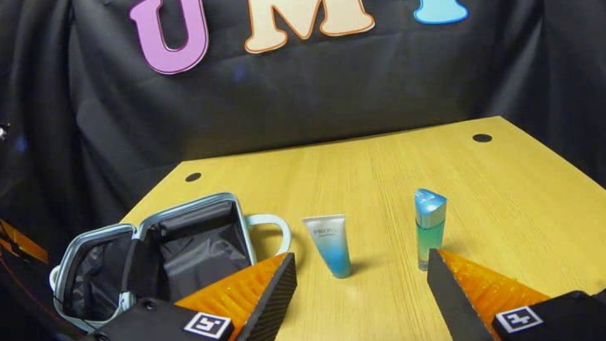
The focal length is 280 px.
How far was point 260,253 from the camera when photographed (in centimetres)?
46.7

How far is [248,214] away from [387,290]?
34.9 centimetres

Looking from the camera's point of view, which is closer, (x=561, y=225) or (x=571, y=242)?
(x=571, y=242)

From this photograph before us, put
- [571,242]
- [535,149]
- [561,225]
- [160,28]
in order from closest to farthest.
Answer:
[571,242] < [561,225] < [535,149] < [160,28]

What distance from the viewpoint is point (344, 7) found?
630 mm

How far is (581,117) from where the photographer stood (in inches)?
20.49

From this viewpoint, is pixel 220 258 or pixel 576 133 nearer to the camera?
pixel 220 258

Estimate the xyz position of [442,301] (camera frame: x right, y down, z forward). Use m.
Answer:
(0.069, 0.084, 0.117)

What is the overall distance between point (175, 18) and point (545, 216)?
45.21 inches

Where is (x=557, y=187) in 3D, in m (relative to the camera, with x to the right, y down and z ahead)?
(0.515, 0.063, 0.374)

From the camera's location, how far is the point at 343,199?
0.563m

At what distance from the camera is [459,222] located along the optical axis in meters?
0.413

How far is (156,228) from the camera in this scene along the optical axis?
49.1 cm

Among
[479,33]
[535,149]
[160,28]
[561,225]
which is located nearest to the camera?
[561,225]

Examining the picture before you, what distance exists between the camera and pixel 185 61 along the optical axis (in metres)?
0.756

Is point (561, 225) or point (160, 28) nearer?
point (561, 225)

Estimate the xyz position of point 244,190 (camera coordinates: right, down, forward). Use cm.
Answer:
(-15.3, 6.0, 69.1)

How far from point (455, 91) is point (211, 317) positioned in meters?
0.878

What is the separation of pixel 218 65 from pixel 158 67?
9.88 inches

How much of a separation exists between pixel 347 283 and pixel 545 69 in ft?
3.322

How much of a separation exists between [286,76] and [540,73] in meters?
0.891

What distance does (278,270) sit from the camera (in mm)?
139

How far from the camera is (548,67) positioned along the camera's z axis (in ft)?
1.954
